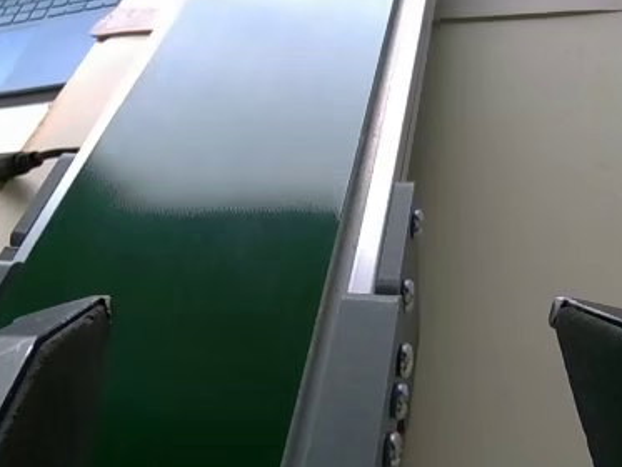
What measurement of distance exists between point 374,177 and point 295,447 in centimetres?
7.5

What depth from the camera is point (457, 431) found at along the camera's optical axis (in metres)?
0.18

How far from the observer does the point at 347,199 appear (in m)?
0.17

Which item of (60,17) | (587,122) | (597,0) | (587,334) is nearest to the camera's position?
(587,334)

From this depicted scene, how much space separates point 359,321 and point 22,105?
0.39 m

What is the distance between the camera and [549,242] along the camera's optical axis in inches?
8.79

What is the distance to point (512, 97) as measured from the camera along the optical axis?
0.28 m

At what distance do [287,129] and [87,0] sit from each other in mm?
427

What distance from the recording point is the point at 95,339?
0.316ft

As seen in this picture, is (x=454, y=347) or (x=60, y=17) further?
(x=60, y=17)

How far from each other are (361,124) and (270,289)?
0.191 feet

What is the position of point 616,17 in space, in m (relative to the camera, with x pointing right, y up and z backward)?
(0.136, 0.096, -0.306)

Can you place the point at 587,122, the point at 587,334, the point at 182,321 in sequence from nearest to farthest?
the point at 587,334, the point at 182,321, the point at 587,122

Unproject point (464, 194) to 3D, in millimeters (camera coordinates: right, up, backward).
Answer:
(56, 14, -245)

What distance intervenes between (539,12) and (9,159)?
256 millimetres

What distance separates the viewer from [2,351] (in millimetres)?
74

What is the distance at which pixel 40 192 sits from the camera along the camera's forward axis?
19.8cm

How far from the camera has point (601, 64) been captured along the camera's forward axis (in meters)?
0.28

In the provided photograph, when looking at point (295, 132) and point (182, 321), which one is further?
point (295, 132)

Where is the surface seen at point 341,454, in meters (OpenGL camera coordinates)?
(0.006, -0.041, -0.120)

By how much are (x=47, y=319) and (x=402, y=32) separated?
0.16 metres

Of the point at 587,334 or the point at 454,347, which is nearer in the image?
the point at 587,334

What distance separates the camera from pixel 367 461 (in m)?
0.12
